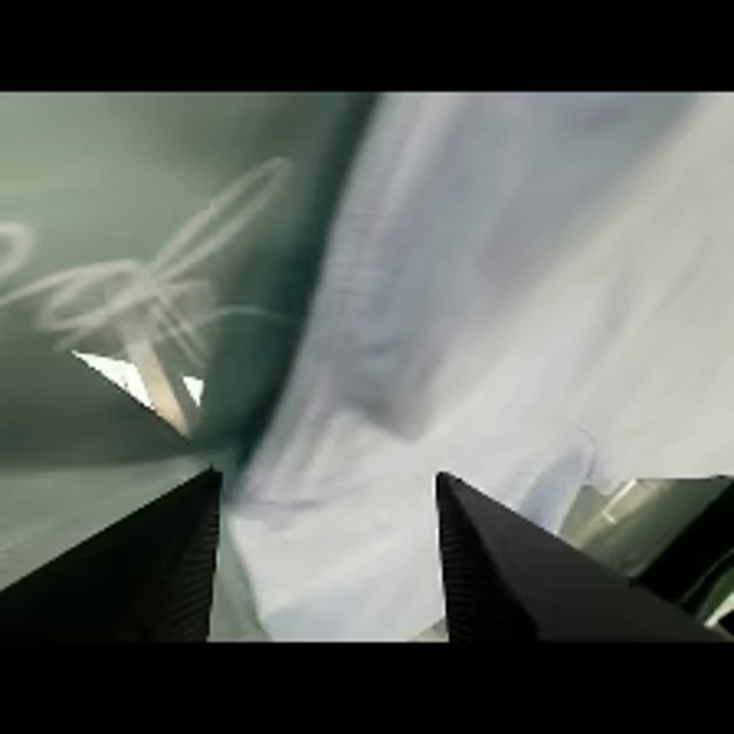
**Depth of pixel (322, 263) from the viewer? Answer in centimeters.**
16.3

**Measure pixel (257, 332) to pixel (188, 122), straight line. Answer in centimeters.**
5.2

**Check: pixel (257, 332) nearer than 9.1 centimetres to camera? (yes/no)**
no

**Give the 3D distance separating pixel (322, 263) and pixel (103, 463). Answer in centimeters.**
6.1

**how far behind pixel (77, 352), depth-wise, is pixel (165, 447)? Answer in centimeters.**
3.1

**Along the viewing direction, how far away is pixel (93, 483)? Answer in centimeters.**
16.5

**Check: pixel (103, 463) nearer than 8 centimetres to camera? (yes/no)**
no

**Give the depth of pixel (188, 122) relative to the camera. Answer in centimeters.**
12.4

